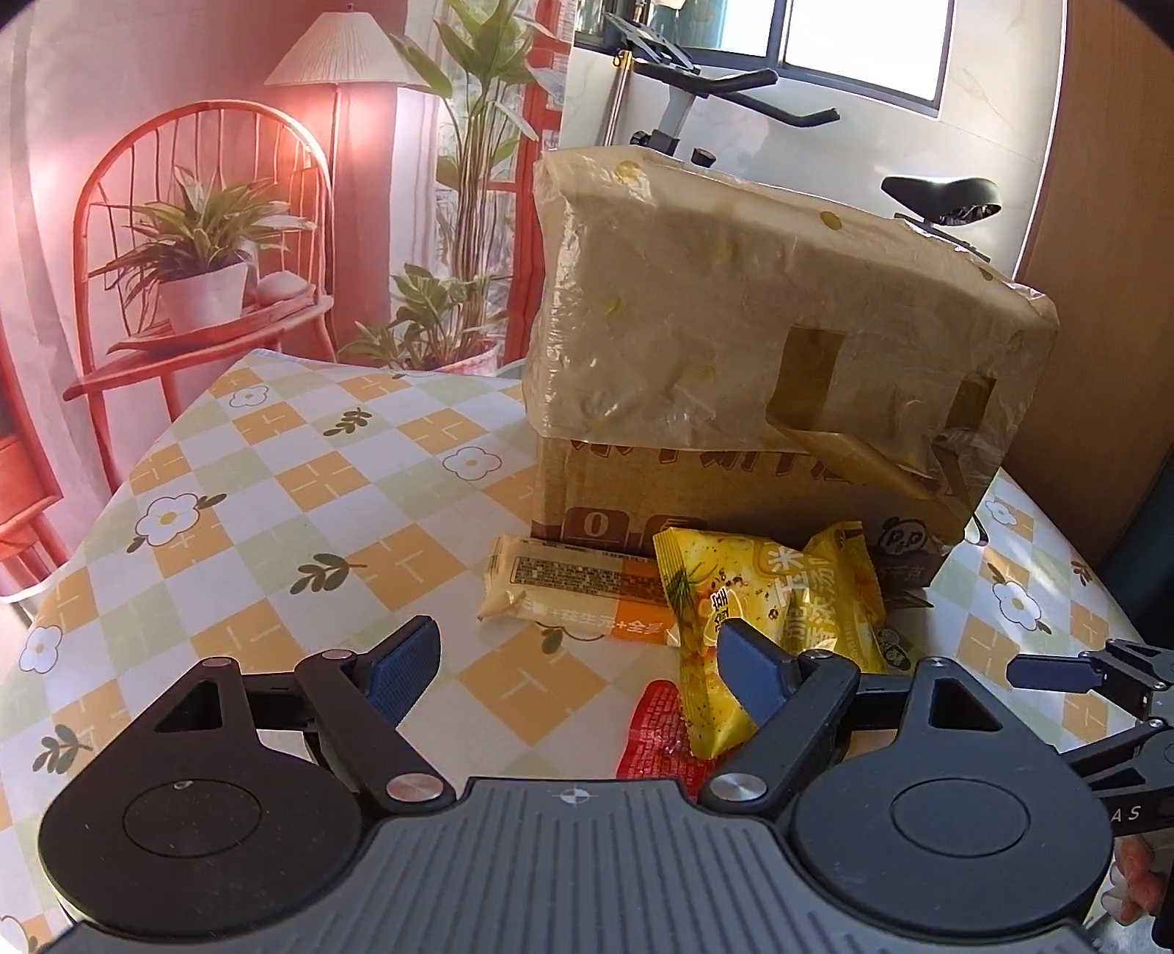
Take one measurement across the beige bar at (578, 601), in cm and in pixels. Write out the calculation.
Real span ≈ 5.0 cm
Opposite edges: (572, 638), (588, 550)
Span in pixels = √((588 − 572)² + (638 − 550)²) = 89 px
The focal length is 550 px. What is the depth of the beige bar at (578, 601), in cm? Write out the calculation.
Distance = focal length × real span ÷ span in pixels = 550 × 5.0 ÷ 89 = 30.9 cm
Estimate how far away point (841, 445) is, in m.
0.230
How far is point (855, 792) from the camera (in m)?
0.054
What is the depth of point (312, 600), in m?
0.286
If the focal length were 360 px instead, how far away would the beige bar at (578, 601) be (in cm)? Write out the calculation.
Distance = focal length × real span ÷ span in pixels = 360 × 5.0 ÷ 89 = 20.2 cm
